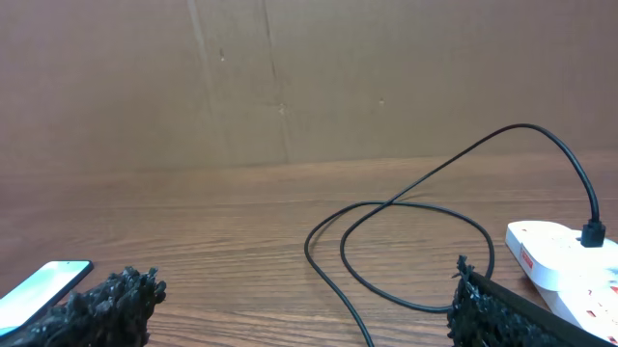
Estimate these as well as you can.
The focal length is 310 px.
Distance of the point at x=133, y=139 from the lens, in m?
0.710 metres.

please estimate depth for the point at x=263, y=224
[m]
0.467 metres.

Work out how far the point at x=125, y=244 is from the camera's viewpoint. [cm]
46.4 centimetres.

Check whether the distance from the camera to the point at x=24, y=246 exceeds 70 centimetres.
No.

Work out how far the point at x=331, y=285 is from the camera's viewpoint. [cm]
32.2 centimetres.

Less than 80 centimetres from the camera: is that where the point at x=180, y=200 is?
Yes.

